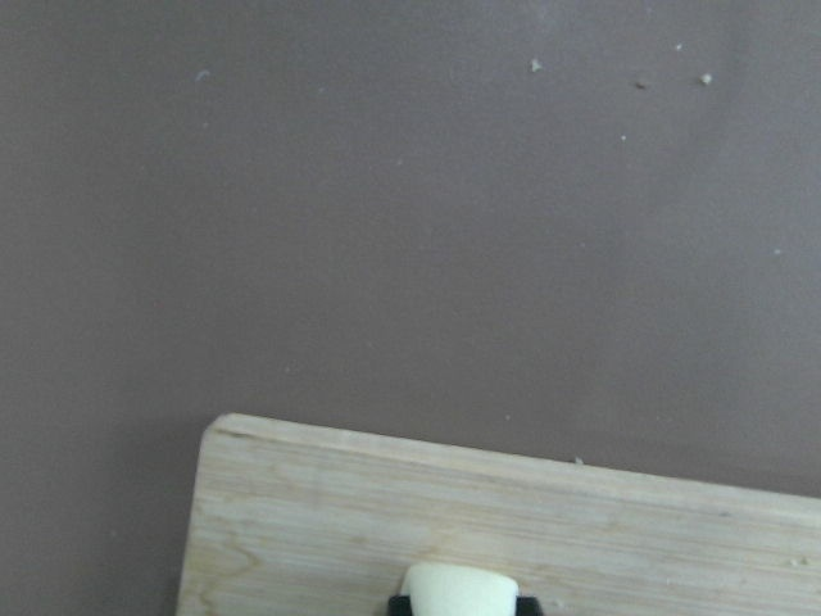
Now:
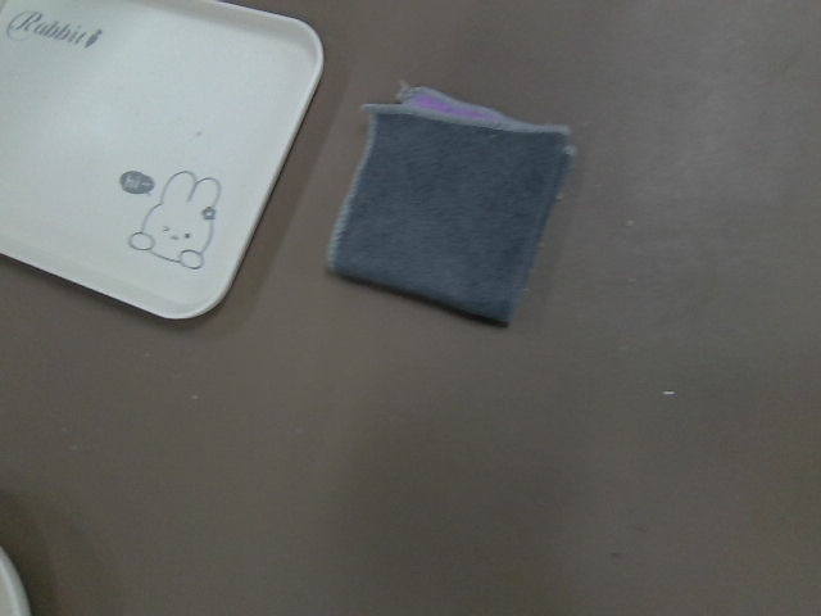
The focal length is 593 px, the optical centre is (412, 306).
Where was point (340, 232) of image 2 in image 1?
out of view
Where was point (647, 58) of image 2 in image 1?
out of view
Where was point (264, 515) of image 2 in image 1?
out of view
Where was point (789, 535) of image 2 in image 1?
out of view
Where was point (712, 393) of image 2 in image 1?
out of view
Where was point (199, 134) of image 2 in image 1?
out of view
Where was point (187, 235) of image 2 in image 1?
out of view
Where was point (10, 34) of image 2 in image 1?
out of view
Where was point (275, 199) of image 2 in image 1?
out of view
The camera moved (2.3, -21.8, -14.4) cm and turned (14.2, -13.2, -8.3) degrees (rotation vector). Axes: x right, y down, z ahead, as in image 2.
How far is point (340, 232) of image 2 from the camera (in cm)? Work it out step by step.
Same point in image 1: out of view, so can't triangulate
Estimated depth ≈ 37.4 cm
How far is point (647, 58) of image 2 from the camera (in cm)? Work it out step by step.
Same point in image 1: out of view, so can't triangulate
Estimated depth ≈ 37.9 cm
